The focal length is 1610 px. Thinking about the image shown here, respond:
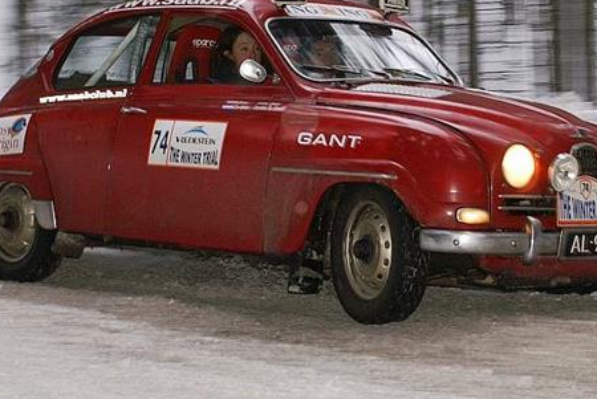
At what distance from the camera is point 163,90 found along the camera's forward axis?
8244 millimetres

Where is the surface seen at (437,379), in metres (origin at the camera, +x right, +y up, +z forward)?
(0.52, -0.68, 6.04)

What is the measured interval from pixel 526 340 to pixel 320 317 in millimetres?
1098

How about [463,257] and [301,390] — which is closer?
[301,390]

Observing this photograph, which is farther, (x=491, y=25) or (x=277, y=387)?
(x=491, y=25)

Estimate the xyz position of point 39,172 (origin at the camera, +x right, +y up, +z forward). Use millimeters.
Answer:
(-1399, 143, 8719)

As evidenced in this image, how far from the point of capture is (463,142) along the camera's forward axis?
6.96m

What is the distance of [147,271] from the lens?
943 centimetres

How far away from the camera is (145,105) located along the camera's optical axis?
827 centimetres

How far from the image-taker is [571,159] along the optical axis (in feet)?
23.5

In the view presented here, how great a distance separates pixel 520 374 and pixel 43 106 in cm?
377

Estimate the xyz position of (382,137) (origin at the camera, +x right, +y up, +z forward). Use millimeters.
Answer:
(371, 275, 7089)

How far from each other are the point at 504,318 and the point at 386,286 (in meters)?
0.72

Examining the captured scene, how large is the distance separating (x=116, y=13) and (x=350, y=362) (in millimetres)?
3196

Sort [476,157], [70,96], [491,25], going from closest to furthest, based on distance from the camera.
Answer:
[476,157] → [70,96] → [491,25]

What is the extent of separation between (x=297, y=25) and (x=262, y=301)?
1.40 meters

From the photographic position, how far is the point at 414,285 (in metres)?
7.15

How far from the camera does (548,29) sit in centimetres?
1343

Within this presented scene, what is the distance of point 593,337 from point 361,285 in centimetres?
107

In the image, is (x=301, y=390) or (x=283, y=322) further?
(x=283, y=322)

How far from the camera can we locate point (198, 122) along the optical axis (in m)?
7.94

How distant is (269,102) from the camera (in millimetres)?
7694

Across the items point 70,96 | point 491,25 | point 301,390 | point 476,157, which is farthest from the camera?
point 491,25
